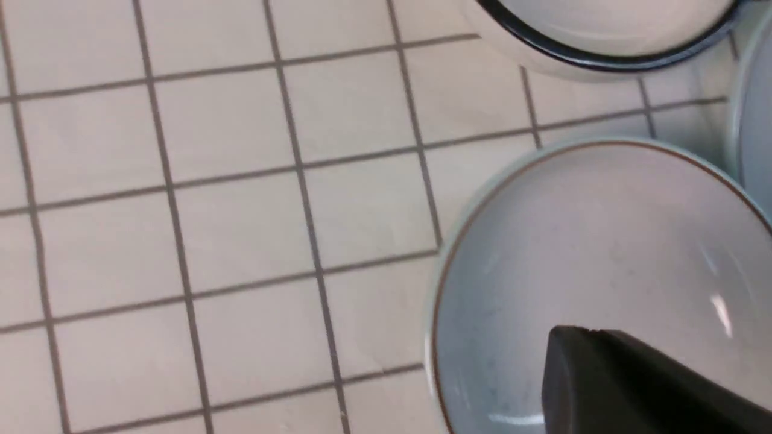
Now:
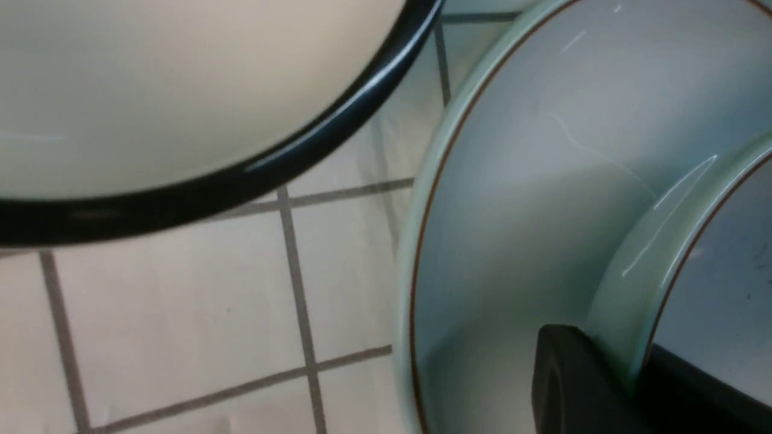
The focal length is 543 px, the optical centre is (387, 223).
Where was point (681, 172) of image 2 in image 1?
out of view
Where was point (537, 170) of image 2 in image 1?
out of view
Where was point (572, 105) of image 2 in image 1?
out of view
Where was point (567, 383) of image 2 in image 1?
on the gripper
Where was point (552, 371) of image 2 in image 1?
on the gripper
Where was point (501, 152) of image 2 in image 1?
out of view
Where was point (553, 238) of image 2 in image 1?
out of view
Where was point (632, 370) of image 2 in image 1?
on the gripper
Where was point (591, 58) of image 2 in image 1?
out of view
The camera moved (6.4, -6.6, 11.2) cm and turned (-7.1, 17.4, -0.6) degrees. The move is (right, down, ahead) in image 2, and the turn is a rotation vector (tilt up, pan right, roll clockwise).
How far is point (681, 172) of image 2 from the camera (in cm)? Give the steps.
Same point in image 1: out of view, so can't triangulate
Depth by eye ~ 14.0 cm
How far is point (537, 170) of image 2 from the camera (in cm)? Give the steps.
Same point in image 1: out of view, so can't triangulate
Depth by eye ~ 13.1 cm
